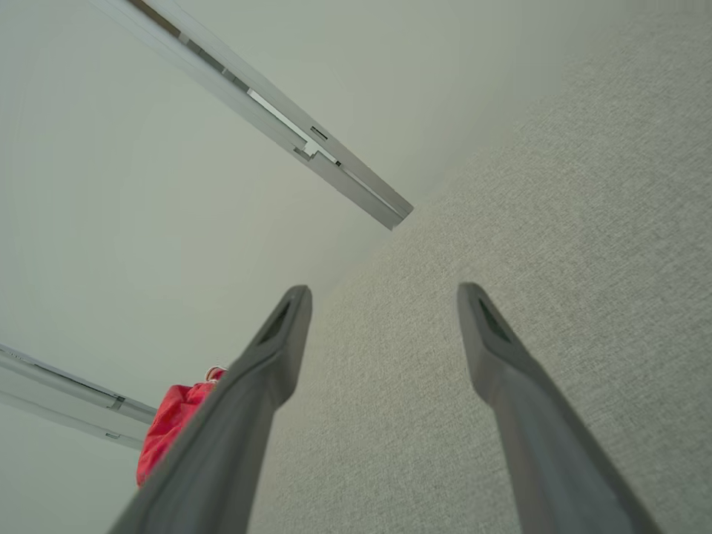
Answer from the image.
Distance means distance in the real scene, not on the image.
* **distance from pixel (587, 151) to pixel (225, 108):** 24.1 inches.
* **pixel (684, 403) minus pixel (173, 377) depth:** -37.4 inches.
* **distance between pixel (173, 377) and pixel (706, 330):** 47.4 inches.
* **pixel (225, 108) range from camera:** 26.3 inches.
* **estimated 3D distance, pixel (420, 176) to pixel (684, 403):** 25.2 inches.
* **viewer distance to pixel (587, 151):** 10.1 inches.
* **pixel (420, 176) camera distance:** 28.9 inches.
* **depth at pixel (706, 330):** 5.7 inches.
